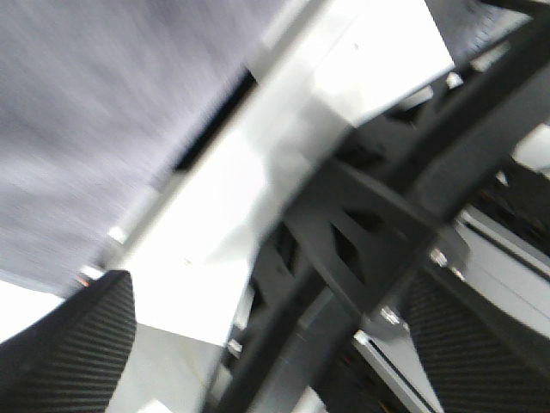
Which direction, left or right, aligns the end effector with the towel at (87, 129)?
left

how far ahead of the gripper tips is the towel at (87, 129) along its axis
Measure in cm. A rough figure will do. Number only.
7

